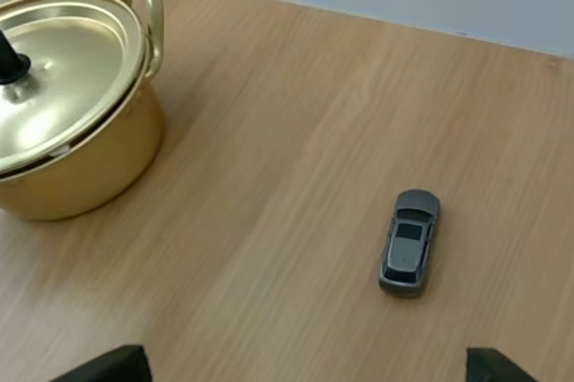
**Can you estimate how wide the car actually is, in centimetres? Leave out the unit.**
2.4

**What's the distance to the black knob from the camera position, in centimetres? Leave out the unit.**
34.0

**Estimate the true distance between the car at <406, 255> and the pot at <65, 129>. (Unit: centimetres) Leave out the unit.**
21.2

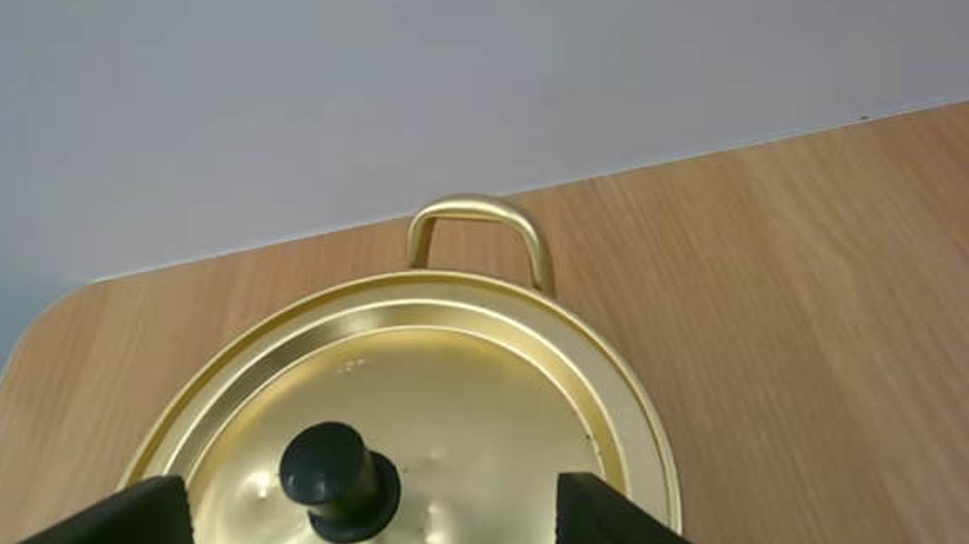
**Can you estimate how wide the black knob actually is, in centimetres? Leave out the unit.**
2.1

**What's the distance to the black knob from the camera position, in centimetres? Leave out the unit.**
15.9

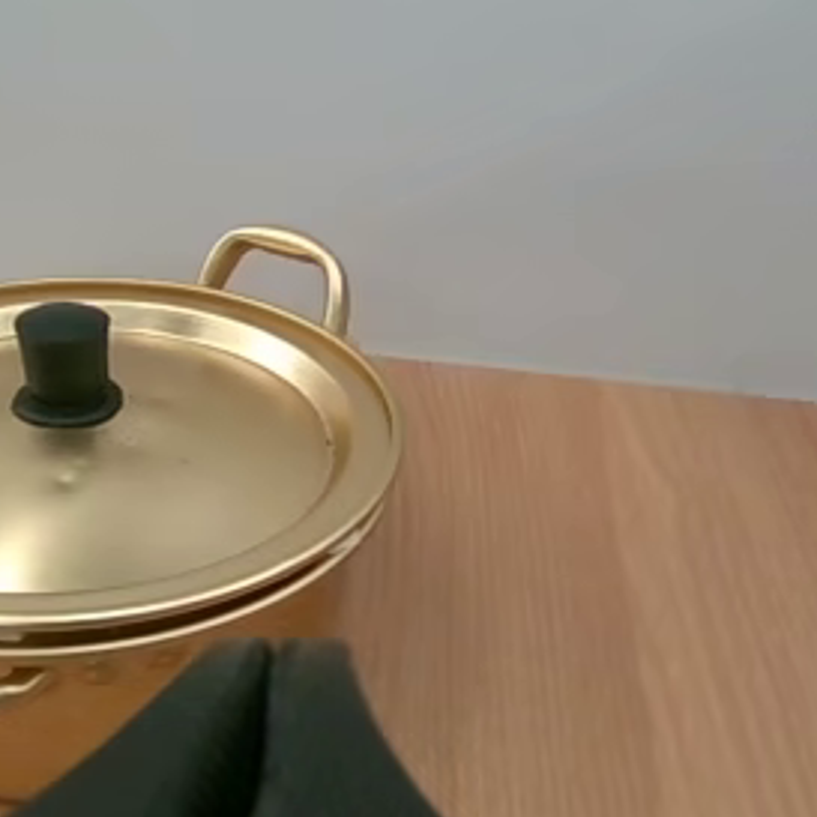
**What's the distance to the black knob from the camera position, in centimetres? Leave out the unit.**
28.2

